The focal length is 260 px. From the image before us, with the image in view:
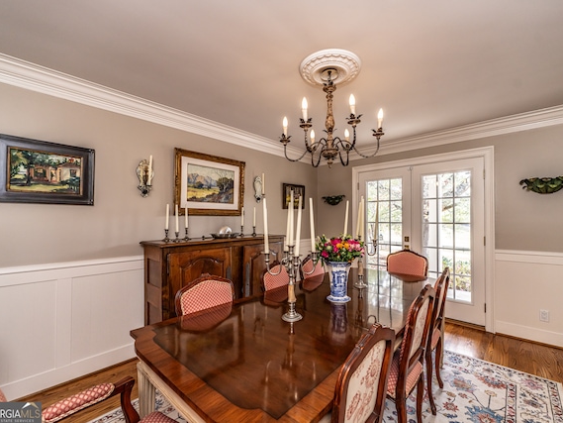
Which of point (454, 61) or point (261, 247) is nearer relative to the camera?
point (454, 61)

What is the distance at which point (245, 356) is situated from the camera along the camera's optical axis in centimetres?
111

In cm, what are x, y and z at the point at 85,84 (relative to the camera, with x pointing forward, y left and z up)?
(224, 160, 104)

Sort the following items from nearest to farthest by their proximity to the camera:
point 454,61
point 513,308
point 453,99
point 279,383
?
1. point 279,383
2. point 454,61
3. point 453,99
4. point 513,308

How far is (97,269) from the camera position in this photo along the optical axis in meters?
2.36

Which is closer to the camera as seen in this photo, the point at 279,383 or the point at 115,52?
the point at 279,383

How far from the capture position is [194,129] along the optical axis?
9.87 feet

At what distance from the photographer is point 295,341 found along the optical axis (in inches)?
48.9

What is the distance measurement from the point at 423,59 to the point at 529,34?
1.86 feet

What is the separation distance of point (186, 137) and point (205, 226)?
101cm

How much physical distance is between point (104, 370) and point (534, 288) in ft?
14.1

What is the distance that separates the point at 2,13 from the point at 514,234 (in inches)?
177

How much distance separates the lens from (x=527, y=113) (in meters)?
2.64

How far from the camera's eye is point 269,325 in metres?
1.43

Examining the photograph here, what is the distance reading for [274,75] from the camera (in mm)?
2027

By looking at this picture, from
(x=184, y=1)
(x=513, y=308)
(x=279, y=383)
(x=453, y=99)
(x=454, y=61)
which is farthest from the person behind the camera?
(x=513, y=308)

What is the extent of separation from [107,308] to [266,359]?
6.54 feet

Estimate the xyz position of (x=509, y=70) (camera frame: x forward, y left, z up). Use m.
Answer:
(1.88, -1.70, 1.05)

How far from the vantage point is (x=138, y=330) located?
138 centimetres

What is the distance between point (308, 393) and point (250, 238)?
2.17 m

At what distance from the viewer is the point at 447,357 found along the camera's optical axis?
2473mm

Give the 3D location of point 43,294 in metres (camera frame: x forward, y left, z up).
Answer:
(2.11, 1.82, -0.64)

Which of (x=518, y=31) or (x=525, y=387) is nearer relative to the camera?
(x=518, y=31)
